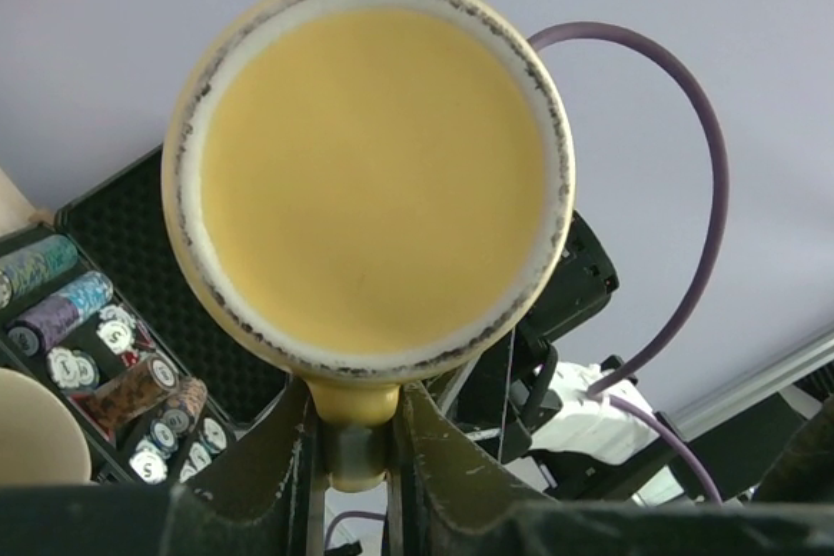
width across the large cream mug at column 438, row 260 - 5.8 cm.
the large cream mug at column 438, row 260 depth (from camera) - 8.9 cm.
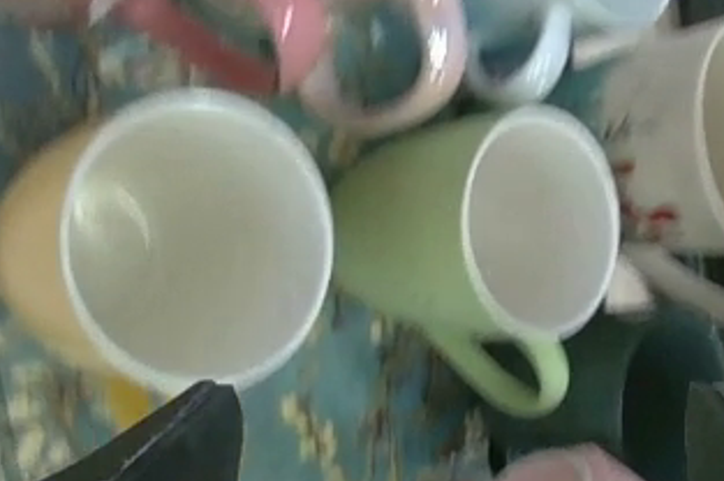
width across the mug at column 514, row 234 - 10.1 cm.
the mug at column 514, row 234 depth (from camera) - 40.4 cm.
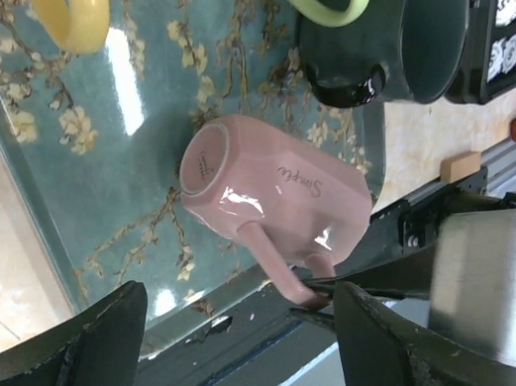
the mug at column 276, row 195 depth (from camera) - 24.5 cm.
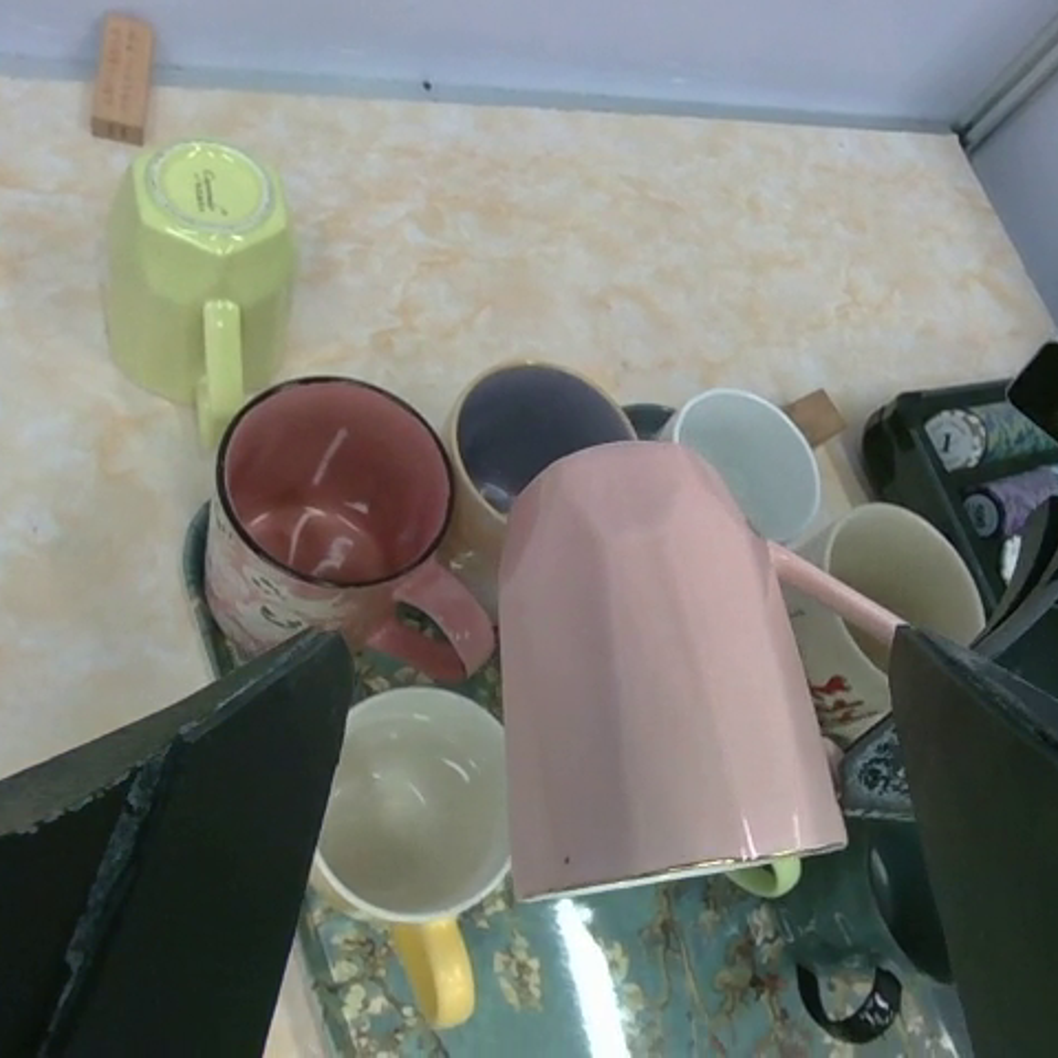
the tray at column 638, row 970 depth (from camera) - 44.6 cm.
